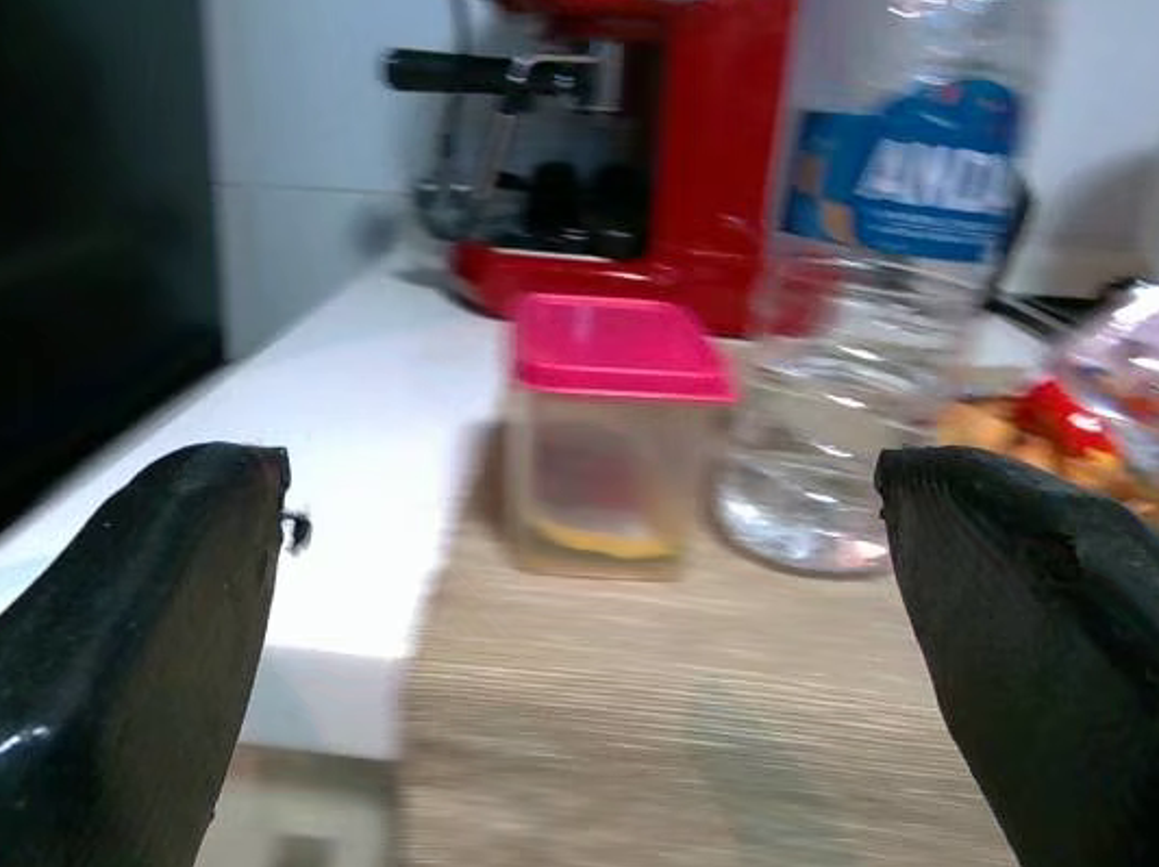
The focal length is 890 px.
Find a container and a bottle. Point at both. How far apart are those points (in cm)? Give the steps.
Container: pixel (616, 433), depth ≈ 24.3 cm
Bottle: pixel (888, 264), depth ≈ 23.6 cm
Offset across the image ≈ 8.5 cm
Depth offset = 24.3 - 23.6 = 0.7 cm
Straight-line distance = √(offset across the image² + depth offset²) = √(8.5² + 0.7²) = 8.5 cm
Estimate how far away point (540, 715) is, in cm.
21.3
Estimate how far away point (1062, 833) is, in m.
0.069
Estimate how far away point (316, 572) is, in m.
0.261
